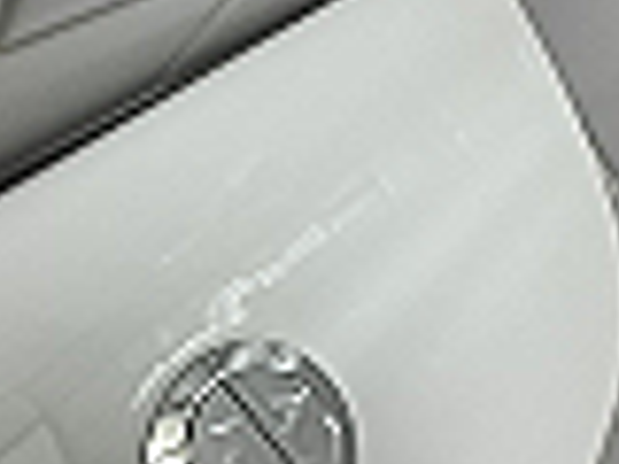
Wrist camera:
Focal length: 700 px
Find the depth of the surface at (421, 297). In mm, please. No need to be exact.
217 millimeters
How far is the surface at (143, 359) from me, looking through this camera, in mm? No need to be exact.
167 millimeters
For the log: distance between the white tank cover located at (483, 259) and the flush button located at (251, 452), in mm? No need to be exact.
111 millimeters
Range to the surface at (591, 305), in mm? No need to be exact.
267 millimeters
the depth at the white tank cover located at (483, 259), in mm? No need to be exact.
240 millimeters
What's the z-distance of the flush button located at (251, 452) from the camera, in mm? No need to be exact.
172 millimeters
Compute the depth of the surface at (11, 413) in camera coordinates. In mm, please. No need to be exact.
149 millimeters
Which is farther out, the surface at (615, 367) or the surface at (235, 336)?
the surface at (615, 367)
